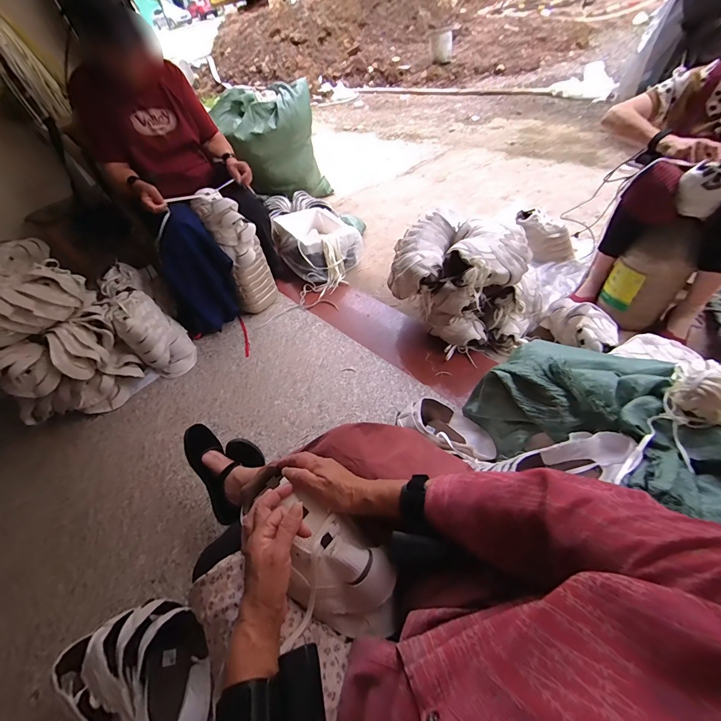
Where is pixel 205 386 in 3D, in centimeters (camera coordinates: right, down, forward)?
(-54.2, 9.2, 121.2)

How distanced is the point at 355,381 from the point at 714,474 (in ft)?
2.747

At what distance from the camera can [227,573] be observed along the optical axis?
17.25 inches

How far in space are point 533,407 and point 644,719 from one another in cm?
63.7

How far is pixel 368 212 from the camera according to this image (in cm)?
219.4

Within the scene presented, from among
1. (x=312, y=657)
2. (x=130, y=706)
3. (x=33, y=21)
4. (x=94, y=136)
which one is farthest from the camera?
(x=33, y=21)

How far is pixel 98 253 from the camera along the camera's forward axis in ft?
4.717

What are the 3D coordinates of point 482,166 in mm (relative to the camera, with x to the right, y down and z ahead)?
(862, -1371, 2440)

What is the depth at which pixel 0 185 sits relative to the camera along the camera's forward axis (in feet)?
5.177

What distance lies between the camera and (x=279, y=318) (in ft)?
4.574

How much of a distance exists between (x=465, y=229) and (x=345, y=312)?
51.9 centimetres

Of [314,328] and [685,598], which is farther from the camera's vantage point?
[314,328]

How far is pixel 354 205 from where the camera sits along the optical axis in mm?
2200

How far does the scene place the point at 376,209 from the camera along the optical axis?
7.181 feet

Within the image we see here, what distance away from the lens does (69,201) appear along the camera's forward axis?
1356 mm

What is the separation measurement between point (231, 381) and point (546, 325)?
1.109m

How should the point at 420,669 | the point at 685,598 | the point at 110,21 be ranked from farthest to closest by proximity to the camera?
the point at 110,21 > the point at 420,669 > the point at 685,598

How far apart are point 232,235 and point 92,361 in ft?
2.025

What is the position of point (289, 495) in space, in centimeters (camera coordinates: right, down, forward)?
(-9.5, 18.0, 46.3)

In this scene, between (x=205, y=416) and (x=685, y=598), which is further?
(x=205, y=416)

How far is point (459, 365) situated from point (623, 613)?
943mm

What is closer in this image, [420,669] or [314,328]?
[420,669]

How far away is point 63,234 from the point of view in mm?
1369
